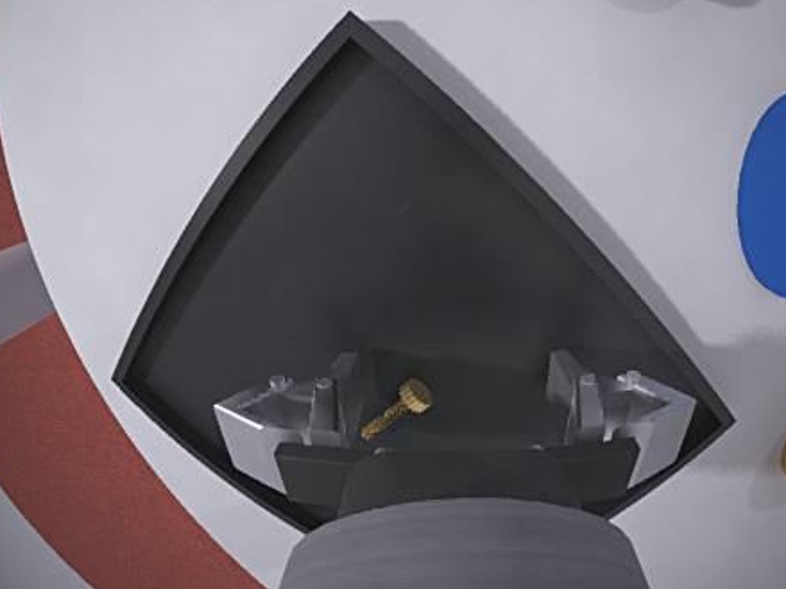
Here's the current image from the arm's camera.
how far left right up down to get on the tray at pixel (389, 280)
=> left by 2.2cm and up by 3.4cm
Q: lateral offset of the bolt from the end effector's fingertips.
=> left by 1.5cm
Teleop question: on the wrist feed, do I drive up or down to aim at the spot at pixel (459, 47)?
=> up
Gripper-frame vertical error to the bolt?
=> down by 0.5cm
